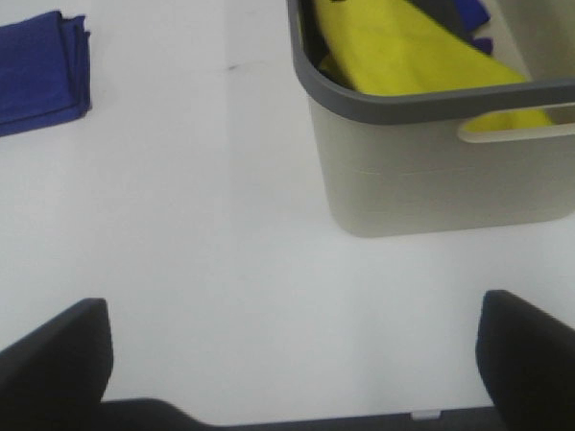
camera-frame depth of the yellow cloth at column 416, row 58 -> It's 0.407 m away.
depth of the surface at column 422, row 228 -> It's 0.408 m away.
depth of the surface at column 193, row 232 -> It's 0.442 m away.
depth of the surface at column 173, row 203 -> It's 0.457 m away.
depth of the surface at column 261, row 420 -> It's 0.372 m away.
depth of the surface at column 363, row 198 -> It's 0.338 m away.
